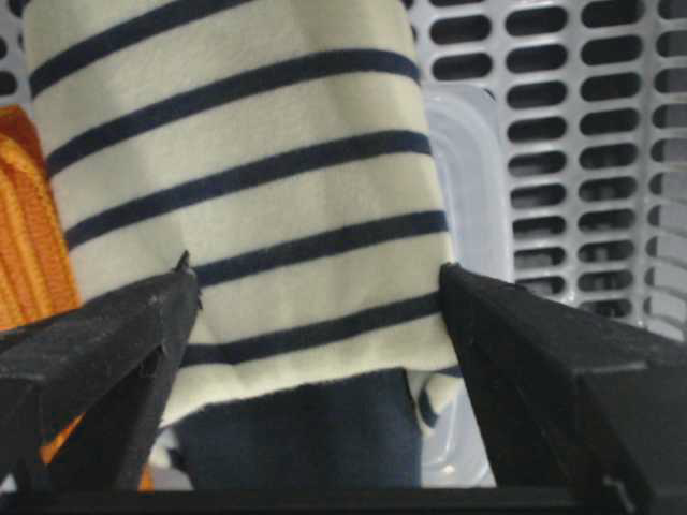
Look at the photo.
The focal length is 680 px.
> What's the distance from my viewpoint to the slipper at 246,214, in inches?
5.6in
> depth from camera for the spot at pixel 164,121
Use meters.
0.142m
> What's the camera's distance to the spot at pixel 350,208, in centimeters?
13.9cm
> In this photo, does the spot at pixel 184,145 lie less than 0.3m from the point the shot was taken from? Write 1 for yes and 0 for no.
1
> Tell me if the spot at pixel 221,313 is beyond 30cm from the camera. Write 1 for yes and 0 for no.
0
